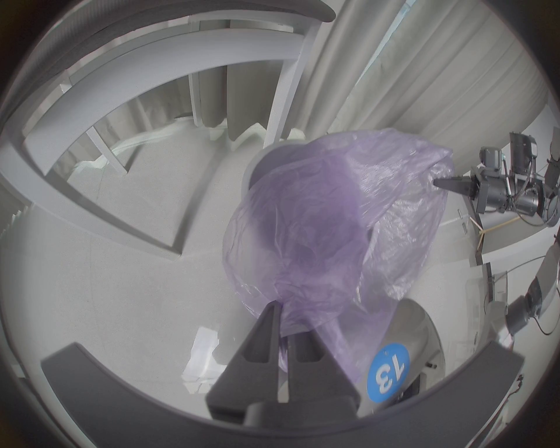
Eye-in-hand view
Looking at this photo, what's the depth of the surface at <160, 194>? 37.7 centimeters.
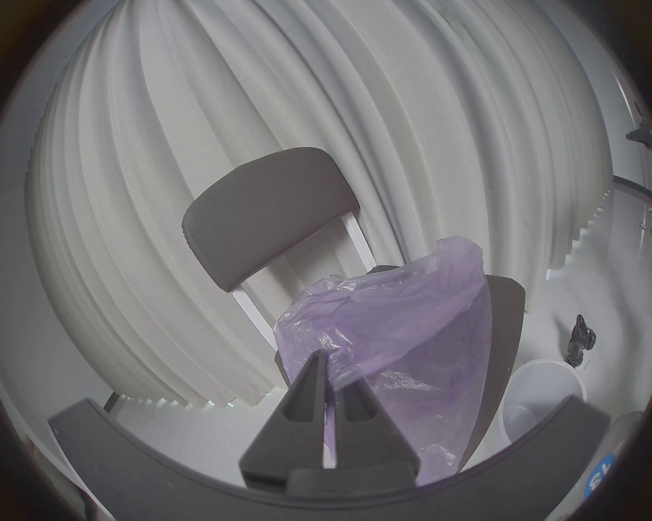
Looking at this photo, what's the depth of the surface at <322, 174>? 39.4 centimeters.
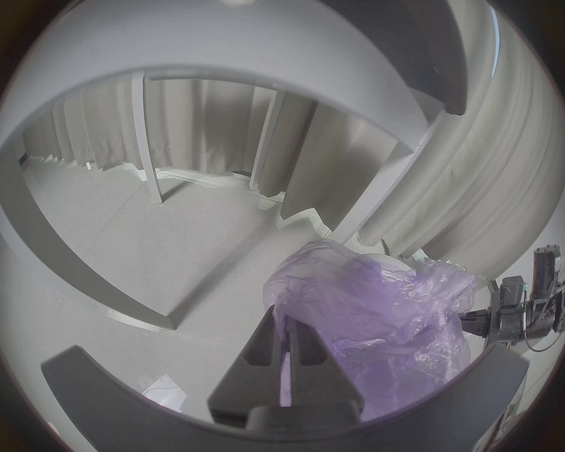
Looking at this photo, what's the depth of the surface at <367, 248>? 56.3 centimeters.
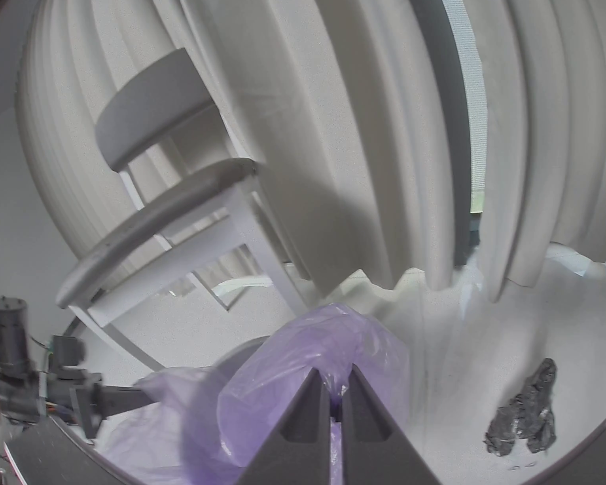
Looking at this photo, what's the depth of the surface at <522, 248>? 27.9 centimeters.
